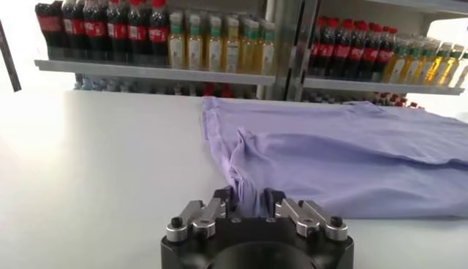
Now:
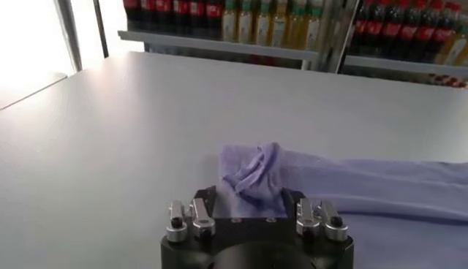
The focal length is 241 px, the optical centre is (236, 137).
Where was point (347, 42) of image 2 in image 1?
[304, 65]
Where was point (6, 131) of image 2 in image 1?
out of view
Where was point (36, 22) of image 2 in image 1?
out of view
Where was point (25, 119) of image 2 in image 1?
out of view
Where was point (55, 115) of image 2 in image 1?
out of view
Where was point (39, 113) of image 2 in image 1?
out of view
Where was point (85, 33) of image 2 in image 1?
out of view
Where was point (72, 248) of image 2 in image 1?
out of view
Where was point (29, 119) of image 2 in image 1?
out of view
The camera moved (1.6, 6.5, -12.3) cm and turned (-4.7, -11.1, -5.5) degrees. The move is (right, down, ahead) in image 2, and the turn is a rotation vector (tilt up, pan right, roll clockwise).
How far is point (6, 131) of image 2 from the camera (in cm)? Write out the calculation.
Match in image 1: out of view, so can't triangulate
Depth ≈ 41.1 cm
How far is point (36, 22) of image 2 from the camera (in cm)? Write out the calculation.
Match in image 1: out of view, so can't triangulate
Depth ≈ 163.5 cm
